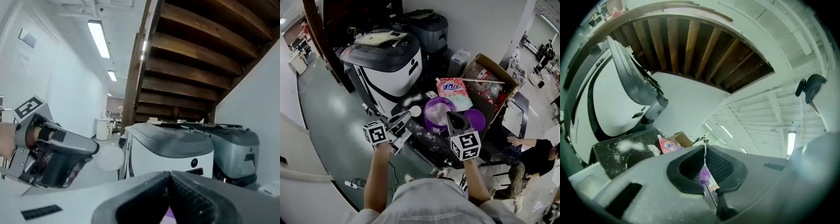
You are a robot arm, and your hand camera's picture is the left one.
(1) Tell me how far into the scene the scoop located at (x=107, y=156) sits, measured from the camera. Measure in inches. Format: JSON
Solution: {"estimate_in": 7.8}
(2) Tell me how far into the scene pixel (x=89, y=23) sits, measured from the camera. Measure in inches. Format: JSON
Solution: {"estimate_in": 59.0}
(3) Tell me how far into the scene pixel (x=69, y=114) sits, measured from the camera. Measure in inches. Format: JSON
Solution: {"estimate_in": 102.1}
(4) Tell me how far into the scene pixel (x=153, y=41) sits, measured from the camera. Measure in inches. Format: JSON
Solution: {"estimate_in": 40.4}
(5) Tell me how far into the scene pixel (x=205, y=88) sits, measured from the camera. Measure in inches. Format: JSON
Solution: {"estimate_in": 60.9}
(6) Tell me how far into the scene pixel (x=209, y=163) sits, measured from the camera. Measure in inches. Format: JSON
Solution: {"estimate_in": 25.2}
